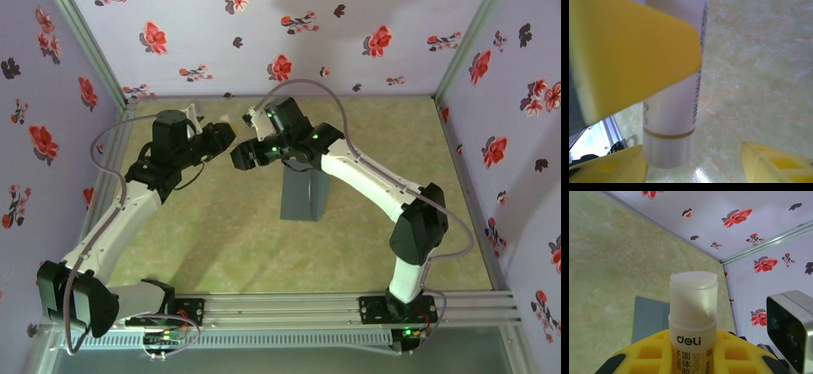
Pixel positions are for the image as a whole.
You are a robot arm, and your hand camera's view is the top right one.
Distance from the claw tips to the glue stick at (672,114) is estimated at 46 millimetres.
